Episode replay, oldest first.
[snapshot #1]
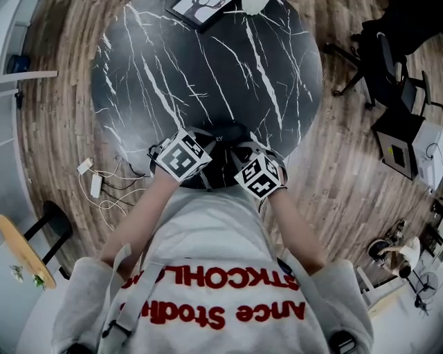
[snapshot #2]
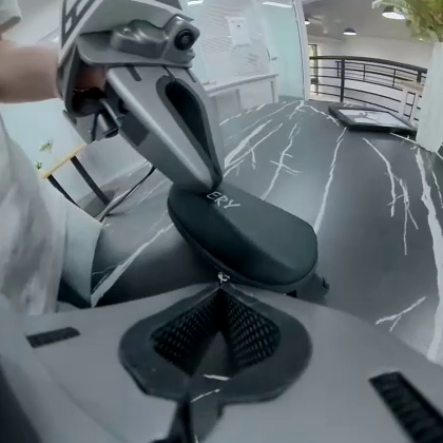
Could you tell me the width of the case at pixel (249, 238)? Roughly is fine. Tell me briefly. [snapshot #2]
0.06 m wide.

